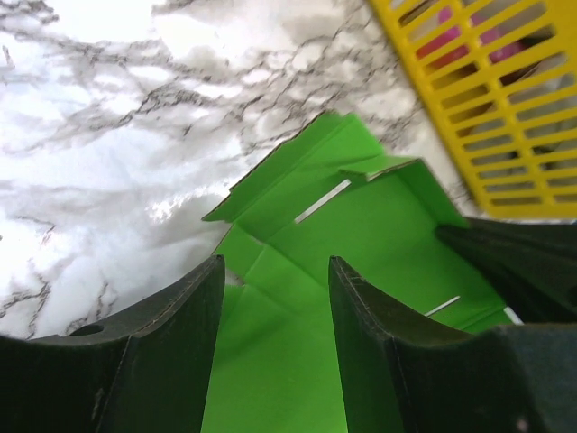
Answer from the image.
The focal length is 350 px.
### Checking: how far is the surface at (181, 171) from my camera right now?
The surface at (181, 171) sits about 195 millimeters away.

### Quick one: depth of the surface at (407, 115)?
304 millimeters from the camera.

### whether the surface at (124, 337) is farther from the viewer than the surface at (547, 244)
Nope

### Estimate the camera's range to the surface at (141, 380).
The surface at (141, 380) sits about 64 millimeters away.

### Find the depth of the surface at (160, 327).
It's roughly 76 millimeters from the lens.

